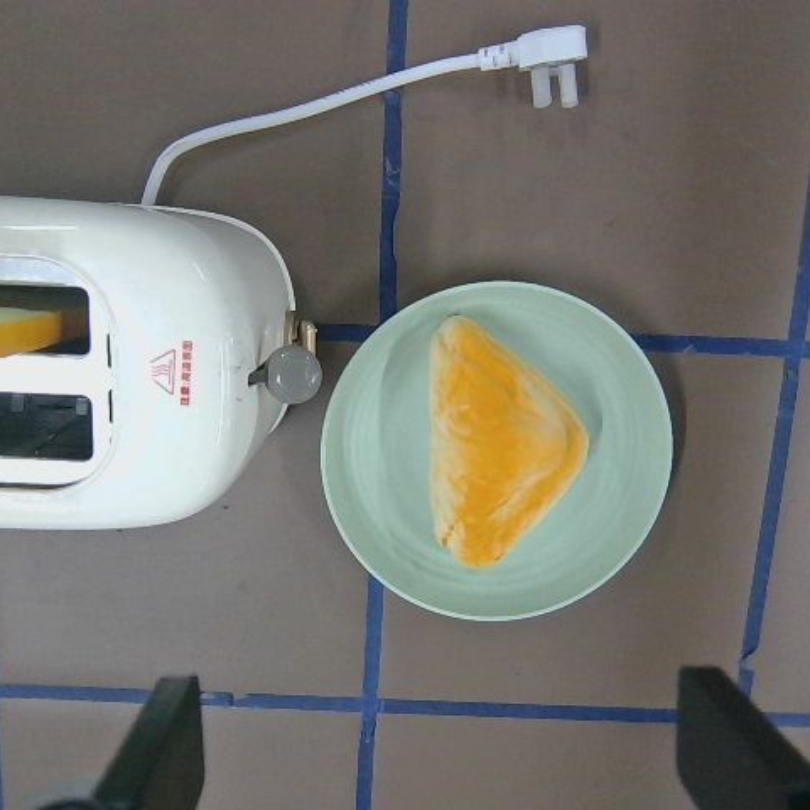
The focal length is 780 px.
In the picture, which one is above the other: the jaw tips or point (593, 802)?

In the picture, the jaw tips are above point (593, 802).

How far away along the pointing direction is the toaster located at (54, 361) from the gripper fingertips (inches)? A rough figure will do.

I'd say 6 in.

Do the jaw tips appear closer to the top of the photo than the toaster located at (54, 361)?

No.

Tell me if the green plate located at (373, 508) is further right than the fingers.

no

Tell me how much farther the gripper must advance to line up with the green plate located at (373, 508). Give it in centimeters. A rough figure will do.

Something like 30 cm.

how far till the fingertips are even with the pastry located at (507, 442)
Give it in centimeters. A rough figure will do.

26 cm or so.

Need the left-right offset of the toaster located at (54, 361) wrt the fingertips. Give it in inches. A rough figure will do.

About 5 in left, I think.

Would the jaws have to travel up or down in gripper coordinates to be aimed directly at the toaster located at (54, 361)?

Shift up.

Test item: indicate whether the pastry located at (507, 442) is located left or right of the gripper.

Pretty sure it's right.

